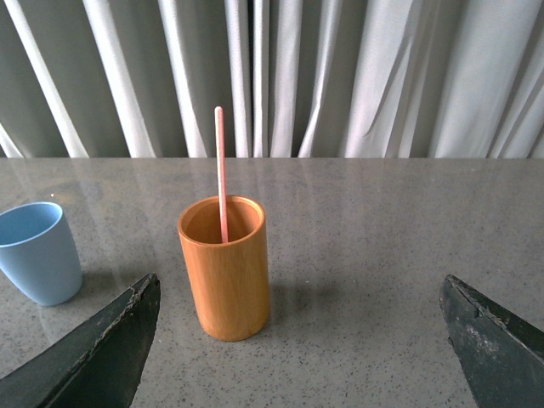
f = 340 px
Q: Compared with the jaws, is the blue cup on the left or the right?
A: Left
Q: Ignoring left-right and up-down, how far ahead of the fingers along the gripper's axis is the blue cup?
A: 196 mm
